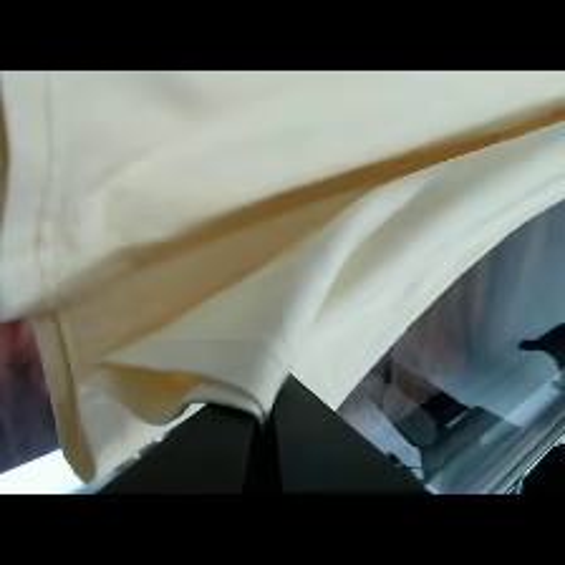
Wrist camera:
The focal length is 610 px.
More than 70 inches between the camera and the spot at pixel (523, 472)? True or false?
False
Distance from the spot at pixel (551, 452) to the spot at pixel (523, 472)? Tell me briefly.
I get 2.7 inches.
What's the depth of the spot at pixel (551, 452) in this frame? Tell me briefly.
Looks like 29.6 inches.
